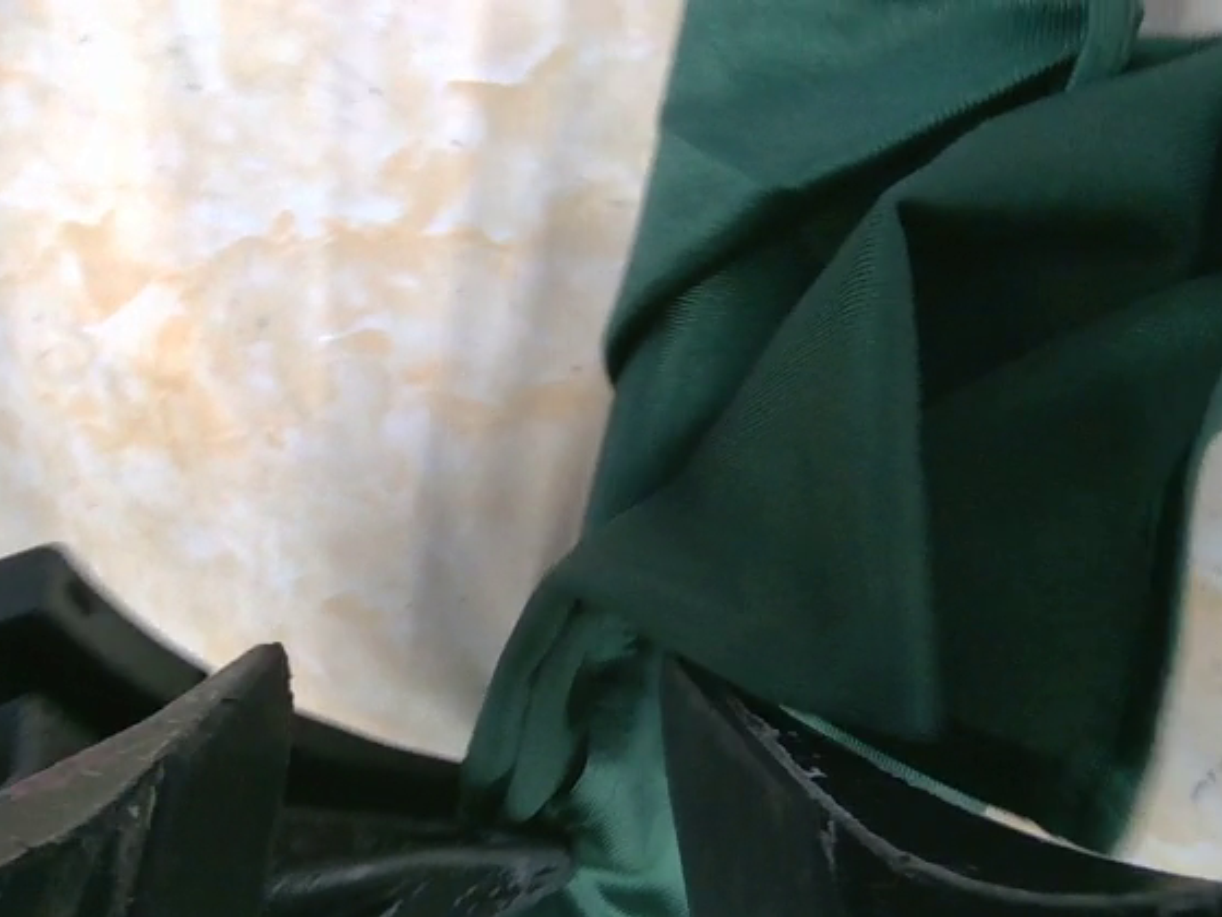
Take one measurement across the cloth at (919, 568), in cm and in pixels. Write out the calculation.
True size ~ 8.7 cm
Edge pixels: (599, 474), (1172, 642)
Apparent size = sqrt((1172 - 599)**2 + (642 - 474)**2) = 597 px
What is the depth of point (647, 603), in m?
0.146
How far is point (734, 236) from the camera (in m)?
0.139
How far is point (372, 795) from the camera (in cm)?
18.8
